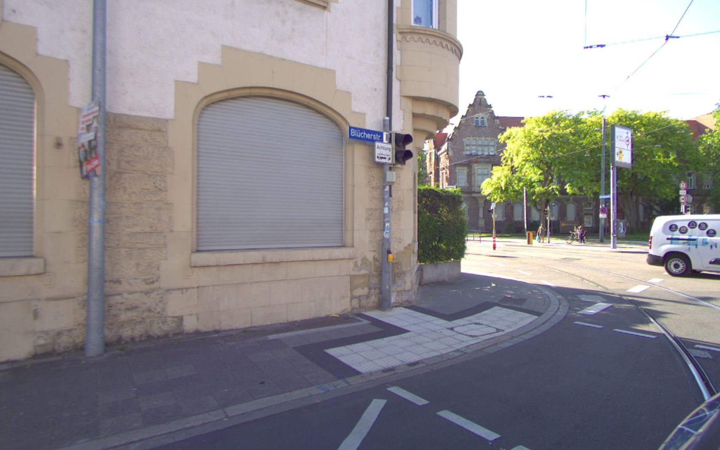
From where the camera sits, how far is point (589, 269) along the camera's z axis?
14.2m

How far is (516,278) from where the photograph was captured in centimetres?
1167

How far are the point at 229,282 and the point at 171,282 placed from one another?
781mm

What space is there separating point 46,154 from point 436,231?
8071 mm

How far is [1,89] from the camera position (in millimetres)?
4756

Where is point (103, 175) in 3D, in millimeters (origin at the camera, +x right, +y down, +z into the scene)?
(-3019, -566, 4874)

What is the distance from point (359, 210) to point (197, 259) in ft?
9.25

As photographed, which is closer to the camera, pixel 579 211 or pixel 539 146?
pixel 539 146

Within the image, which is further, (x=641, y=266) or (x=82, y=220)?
(x=641, y=266)

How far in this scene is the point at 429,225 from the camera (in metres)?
10.4

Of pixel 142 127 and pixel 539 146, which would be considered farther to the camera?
pixel 539 146

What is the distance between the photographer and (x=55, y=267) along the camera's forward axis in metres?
4.90

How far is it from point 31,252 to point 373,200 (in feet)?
16.1

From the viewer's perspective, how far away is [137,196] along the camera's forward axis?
17.7 feet

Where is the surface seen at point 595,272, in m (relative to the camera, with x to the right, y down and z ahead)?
(7.37, 1.44, 13.20)

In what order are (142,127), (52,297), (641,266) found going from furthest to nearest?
(641,266)
(142,127)
(52,297)

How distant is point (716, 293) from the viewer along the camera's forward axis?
9.27 metres

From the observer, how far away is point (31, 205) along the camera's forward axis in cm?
493

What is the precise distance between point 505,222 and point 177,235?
55499 mm

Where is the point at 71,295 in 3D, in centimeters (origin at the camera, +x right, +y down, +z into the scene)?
(-344, 81, 497)

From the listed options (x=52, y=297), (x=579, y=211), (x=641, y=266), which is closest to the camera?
(x=52, y=297)

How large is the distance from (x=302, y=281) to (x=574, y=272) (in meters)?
10.4

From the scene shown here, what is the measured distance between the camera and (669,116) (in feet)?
130
